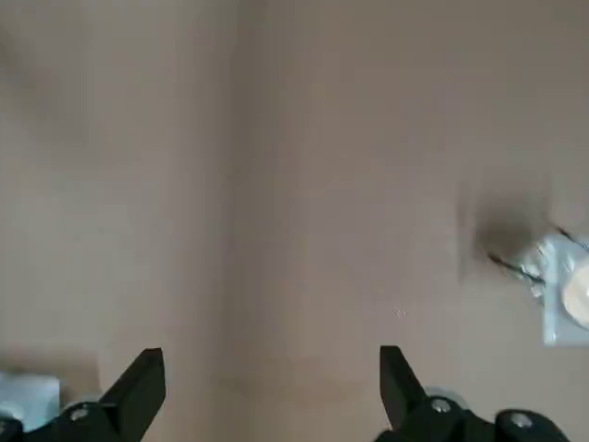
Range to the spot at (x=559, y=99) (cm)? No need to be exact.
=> Roughly 51 centimeters
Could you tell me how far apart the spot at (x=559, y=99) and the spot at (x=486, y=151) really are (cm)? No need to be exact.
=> Roughly 12 centimeters
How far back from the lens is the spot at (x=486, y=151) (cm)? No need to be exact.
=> Roughly 53 centimeters
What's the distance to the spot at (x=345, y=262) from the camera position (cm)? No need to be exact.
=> Roughly 57 centimeters
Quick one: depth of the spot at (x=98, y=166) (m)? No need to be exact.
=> Roughly 0.58 meters
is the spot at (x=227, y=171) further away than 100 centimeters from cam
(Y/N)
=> N
